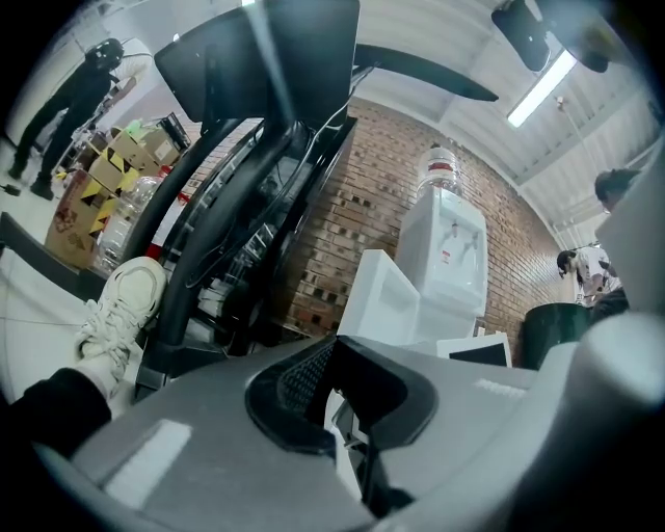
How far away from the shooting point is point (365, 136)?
1.042m

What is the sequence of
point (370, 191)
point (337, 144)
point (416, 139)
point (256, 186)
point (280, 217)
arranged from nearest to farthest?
point (256, 186) → point (280, 217) → point (337, 144) → point (370, 191) → point (416, 139)

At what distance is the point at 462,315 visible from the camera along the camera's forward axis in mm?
403

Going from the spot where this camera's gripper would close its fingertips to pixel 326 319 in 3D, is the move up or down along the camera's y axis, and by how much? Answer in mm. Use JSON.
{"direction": "down", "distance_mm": 209}

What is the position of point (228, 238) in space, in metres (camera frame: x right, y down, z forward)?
(-0.173, -0.042, 0.225)

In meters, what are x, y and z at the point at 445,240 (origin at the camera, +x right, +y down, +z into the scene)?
(0.389, -0.082, 0.481)

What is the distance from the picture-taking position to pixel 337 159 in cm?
47.2

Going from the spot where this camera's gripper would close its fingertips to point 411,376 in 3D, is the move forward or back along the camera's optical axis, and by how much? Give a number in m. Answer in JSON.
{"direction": "back", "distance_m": 0.055}

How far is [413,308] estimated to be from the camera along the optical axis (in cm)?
39.6

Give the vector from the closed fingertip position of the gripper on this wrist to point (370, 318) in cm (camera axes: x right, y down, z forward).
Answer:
(4.2, 2.2, 9.7)

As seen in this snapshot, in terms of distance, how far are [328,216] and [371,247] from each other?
287 millimetres

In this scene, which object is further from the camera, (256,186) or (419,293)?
(419,293)

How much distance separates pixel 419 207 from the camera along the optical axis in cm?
59.5

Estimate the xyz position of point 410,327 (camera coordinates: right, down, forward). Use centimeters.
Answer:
(21.0, 17.6, 38.9)

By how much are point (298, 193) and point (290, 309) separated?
521 millimetres

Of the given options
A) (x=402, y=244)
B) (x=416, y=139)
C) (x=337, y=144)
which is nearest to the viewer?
(x=337, y=144)

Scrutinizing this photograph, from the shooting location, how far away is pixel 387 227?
86.9 cm

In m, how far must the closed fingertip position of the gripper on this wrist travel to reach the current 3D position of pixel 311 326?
0.647

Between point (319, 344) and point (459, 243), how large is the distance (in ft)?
2.065

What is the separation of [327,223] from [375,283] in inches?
26.12

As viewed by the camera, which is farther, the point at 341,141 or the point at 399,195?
the point at 399,195

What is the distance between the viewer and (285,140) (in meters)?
0.263

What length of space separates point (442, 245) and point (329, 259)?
1.644 feet

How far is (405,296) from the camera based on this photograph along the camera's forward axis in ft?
1.180

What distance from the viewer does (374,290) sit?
0.705 ft

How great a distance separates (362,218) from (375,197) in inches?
7.26

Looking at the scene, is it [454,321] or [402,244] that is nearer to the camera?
[454,321]
